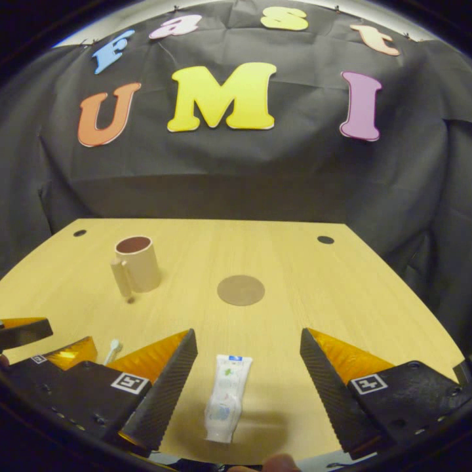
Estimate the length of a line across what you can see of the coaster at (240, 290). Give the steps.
True size ≈ 9.1 cm
Opposite edges: (217, 290), (264, 290)
Apparent size = 264 − 217 = 47 px
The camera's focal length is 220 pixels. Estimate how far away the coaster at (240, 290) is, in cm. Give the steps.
Depth = focal length × true size / apparent size = 220 × 9.1 / 47 = 42.6 cm
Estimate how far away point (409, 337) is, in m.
0.277
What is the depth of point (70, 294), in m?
0.359
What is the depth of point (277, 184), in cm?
67.7
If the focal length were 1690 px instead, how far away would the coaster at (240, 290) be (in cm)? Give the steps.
Depth = focal length × true size / apparent size = 1690 × 9.1 / 47 = 327.2 cm
